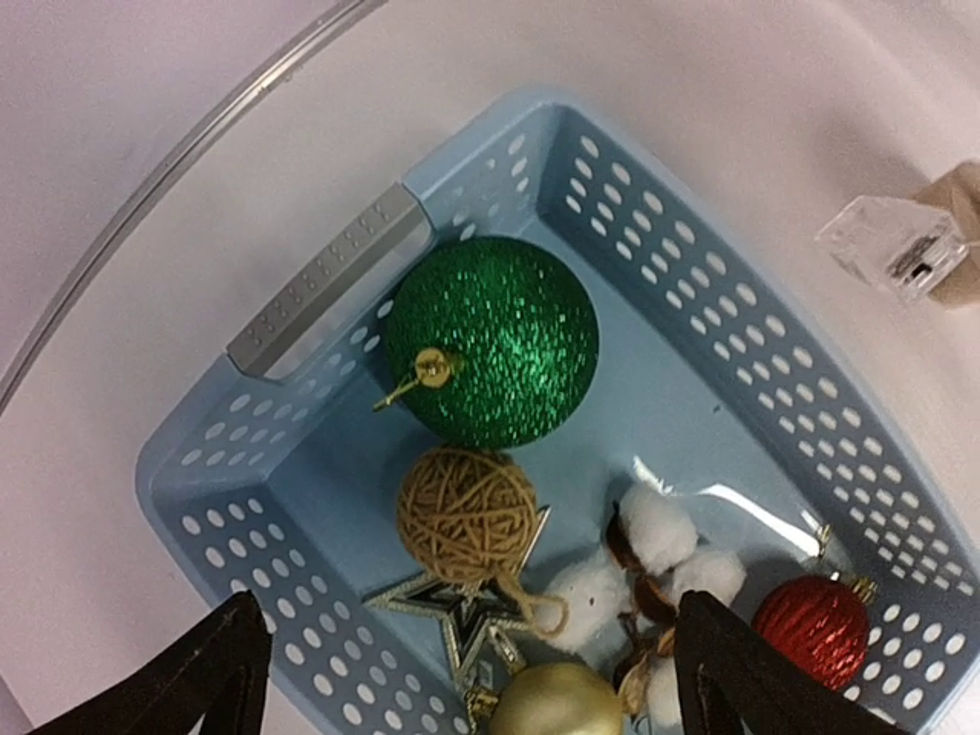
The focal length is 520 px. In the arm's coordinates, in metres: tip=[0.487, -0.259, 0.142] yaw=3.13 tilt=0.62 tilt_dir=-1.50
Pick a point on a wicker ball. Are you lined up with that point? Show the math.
Wicker ball: at (467, 504)
Where the gripper would land if it went straight down: (490, 551)
Error right in the picture: about -0.008 m
Error up in the picture: about 0.017 m
Picture right, in the arm's axes = (cos(yaw), sin(yaw)) = (cos(3.13), sin(3.13)) = (-1.000, 0.012)
Picture up, in the arm's axes = (-sin(yaw), cos(yaw)) = (-0.012, -1.000)
Move = error right * picture right + error up * picture up = -0.008 * (-1.000, 0.012) + 0.017 * (-0.012, -1.000) = (0.008, -0.017) m
Goal = tip + move = (0.487, -0.259) + (0.008, -0.017) = (0.495, -0.276) m
Distance to move = sqrt(0.008^2 + (-0.017)^2) = 0.019 m
Lined up (within 0.02 m)? 0.019 < 0.02, so yes
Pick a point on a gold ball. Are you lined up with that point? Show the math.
Gold ball: at (553, 697)
Where the gripper would land if it went straight down: (490, 551)
Error right in the picture: about 0.025 m
Error up in the picture: about -0.065 m
Picture right, in the arm's axes = (cos(yaw), sin(yaw)) = (cos(3.13), sin(3.13)) = (-1.000, 0.012)
Picture up, in the arm's axes = (-sin(yaw), cos(yaw)) = (-0.012, -1.000)
Move = error right * picture right + error up * picture up = 0.025 * (-1.000, 0.012) + (-0.065) * (-0.012, -1.000) = (-0.024, 0.065) m
Goal = tip + move = (0.487, -0.259) + (-0.024, 0.065) = (0.463, -0.194) m
Distance to move = sqrt((-0.024)^2 + 0.065^2) = 0.069 m
Lined up (within 0.02 m)? 0.069 >= 0.02, so no
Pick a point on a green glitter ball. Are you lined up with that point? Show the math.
Green glitter ball: at (495, 302)
Where the gripper would land if it went straight down: (490, 551)
Error right in the picture: about 0.003 m
Error up in the picture: about 0.081 m
Picture right, in the arm's axes = (cos(yaw), sin(yaw)) = (cos(3.13), sin(3.13)) = (-1.000, 0.012)
Picture up, in the arm's axes = (-sin(yaw), cos(yaw)) = (-0.012, -1.000)
Move = error right * picture right + error up * picture up = 0.003 * (-1.000, 0.012) + 0.081 * (-0.012, -1.000) = (-0.004, -0.081) m
Goal = tip + move = (0.487, -0.259) + (-0.004, -0.081) = (0.483, -0.340) m
Distance to move = sqrt((-0.004)^2 + (-0.081)^2) = 0.081 m
Lined up (within 0.02 m)? 0.081 >= 0.02, so no
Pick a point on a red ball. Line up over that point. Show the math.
Red ball: at (815, 619)
Where the gripper would land if it went straight down: (490, 551)
Error right in the picture: about 0.133 m
Error up in the picture: about -0.040 m
Picture right, in the arm's axes = (cos(yaw), sin(yaw)) = (cos(3.13), sin(3.13)) = (-1.000, 0.012)
Picture up, in the arm's axes = (-sin(yaw), cos(yaw)) = (-0.012, -1.000)
Move = error right * picture right + error up * picture up = 0.133 * (-1.000, 0.012) + (-0.040) * (-0.012, -1.000) = (-0.133, 0.042) m
Goal = tip + move = (0.487, -0.259) + (-0.133, 0.042) = (0.354, -0.217) m
Distance to move = sqrt((-0.133)^2 + 0.042^2) = 0.139 m
Already lined up (within 0.02 m)? 0.139 >= 0.02, so no
